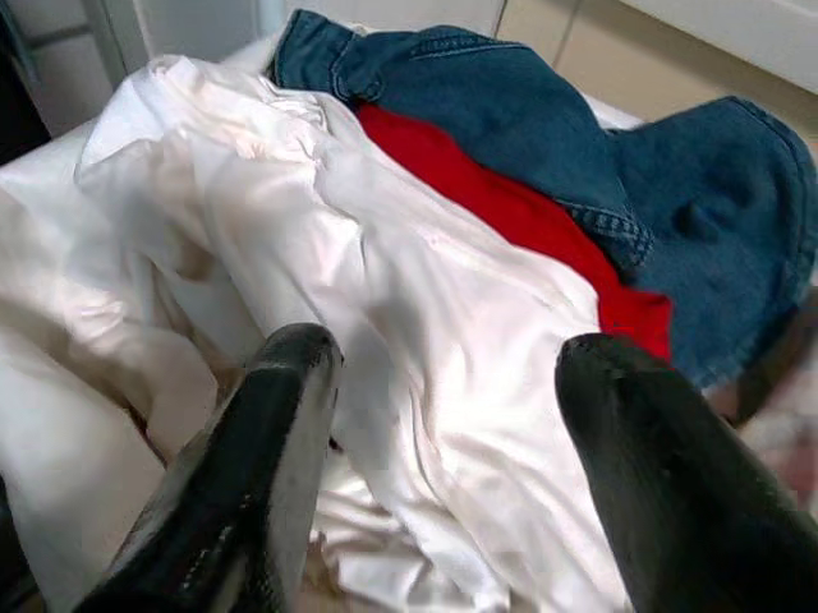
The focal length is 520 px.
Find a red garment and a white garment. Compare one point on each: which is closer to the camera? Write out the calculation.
Red garment: at (532, 222), depth ≈ 26.6 cm
White garment: at (217, 169), depth ≈ 20.7 cm
Comparison: 20.7 < 26.6
Answer: white garment
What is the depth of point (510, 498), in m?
0.182
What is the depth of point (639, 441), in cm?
7.0
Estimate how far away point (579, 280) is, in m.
0.215
